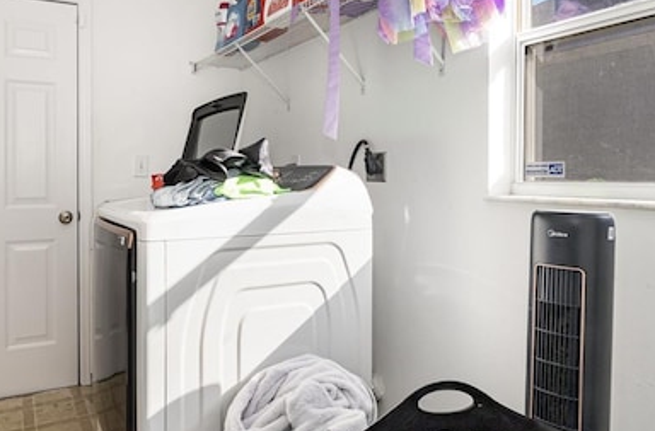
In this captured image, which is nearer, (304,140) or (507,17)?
(507,17)

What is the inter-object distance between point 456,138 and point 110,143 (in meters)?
1.85

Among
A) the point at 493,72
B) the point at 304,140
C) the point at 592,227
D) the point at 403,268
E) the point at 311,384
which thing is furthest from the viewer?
the point at 304,140

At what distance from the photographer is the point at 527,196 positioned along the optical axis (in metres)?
1.48

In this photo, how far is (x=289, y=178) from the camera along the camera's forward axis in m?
1.59

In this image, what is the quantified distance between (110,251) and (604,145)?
4.50 ft

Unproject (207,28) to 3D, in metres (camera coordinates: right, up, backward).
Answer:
(-0.72, 1.12, -2.83)

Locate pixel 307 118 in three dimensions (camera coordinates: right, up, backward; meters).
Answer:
(-0.11, 0.48, -2.40)

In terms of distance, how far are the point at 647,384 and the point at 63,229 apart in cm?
245

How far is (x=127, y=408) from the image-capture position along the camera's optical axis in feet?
4.13

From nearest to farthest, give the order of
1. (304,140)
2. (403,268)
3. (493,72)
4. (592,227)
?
(592,227) → (493,72) → (403,268) → (304,140)

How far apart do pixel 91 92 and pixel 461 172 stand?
1.95 meters

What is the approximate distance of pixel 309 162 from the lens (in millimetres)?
2373

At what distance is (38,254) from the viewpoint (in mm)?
2415

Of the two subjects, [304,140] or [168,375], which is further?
[304,140]

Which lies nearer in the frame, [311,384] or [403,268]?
[311,384]

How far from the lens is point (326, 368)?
1.35m

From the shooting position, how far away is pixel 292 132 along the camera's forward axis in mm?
2520

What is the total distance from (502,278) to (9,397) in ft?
7.87

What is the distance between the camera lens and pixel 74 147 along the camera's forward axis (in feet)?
8.07

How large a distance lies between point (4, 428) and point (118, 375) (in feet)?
4.16

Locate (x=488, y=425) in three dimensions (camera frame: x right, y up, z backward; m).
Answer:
(0.29, -0.39, -1.01)

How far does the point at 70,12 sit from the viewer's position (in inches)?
94.6
